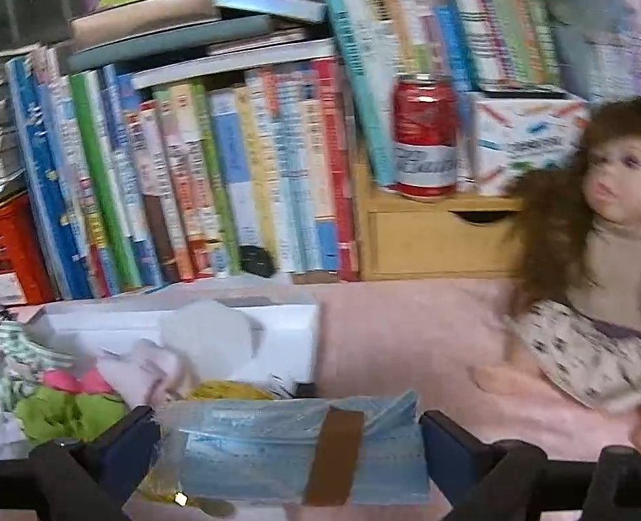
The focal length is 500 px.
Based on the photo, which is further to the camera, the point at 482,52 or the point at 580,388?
the point at 482,52

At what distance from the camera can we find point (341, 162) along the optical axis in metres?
0.479

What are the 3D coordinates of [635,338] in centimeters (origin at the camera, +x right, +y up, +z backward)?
(23.5, -5.3, -31.8)

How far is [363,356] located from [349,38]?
29.8 centimetres

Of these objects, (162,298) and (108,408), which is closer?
(108,408)

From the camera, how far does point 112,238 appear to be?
21.29 inches

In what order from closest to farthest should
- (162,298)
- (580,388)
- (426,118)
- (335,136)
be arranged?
(580,388) < (426,118) < (335,136) < (162,298)

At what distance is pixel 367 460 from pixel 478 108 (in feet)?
1.305

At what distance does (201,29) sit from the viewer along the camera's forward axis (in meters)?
0.441

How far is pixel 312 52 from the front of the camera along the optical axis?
440 mm

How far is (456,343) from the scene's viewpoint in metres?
0.413

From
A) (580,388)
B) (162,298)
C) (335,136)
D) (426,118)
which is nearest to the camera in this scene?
(580,388)

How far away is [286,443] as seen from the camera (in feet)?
0.396

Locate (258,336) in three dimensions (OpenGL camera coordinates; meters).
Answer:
(-0.055, -0.067, -0.441)

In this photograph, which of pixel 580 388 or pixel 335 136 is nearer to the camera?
pixel 580 388

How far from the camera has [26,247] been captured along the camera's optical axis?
50.5 cm

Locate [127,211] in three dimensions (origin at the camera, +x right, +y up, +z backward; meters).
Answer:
(-0.213, 0.057, -0.530)

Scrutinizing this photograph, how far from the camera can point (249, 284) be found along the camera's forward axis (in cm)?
55.6

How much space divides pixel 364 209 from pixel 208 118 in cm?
18.4

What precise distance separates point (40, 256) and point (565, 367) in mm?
553

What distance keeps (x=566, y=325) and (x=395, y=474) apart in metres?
0.298

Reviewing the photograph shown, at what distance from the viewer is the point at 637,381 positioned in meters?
0.301

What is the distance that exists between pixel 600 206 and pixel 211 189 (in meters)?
0.380
